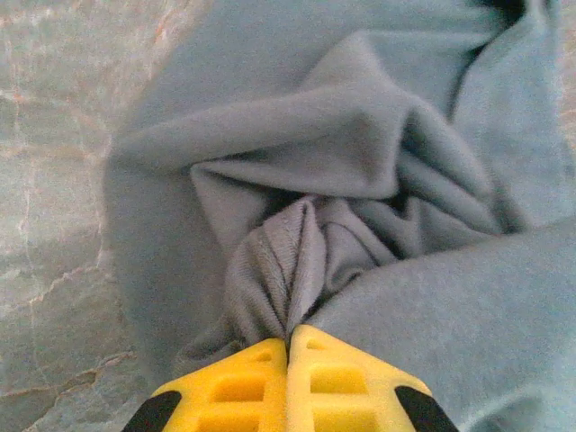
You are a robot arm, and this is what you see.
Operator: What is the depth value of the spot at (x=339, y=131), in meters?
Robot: around 0.131 m
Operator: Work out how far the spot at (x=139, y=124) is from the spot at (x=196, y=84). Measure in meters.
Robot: around 0.030 m
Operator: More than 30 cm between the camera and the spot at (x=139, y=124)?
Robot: no
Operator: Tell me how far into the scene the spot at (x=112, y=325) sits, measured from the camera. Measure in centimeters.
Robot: around 12.6 cm
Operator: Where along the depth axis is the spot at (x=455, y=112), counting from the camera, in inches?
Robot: around 8.8 in
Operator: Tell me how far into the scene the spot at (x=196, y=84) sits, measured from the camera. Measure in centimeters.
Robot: around 14.9 cm
